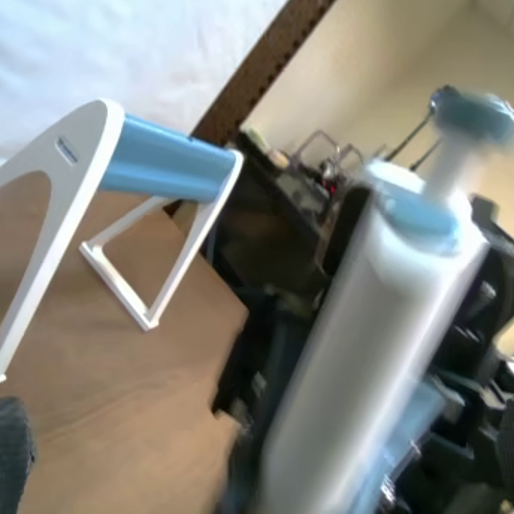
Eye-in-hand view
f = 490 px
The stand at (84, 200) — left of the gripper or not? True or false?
True

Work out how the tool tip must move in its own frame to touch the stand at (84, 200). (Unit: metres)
Left by 0.161 metres; down by 0.073 metres; forward by 0.300 metres

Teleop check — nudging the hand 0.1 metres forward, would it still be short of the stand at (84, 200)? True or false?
True

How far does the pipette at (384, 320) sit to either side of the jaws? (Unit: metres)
Right by 0.028 metres

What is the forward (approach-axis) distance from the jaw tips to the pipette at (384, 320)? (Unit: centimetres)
2.2 centimetres

